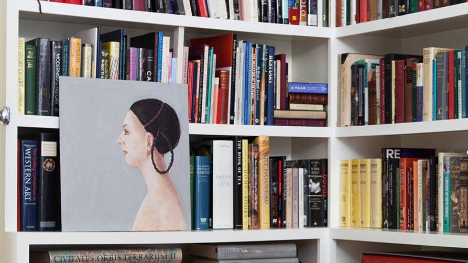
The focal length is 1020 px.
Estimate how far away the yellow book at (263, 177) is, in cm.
392.8
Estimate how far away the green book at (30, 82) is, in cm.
348.2
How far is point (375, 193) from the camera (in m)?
3.877
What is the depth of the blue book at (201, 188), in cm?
380.1
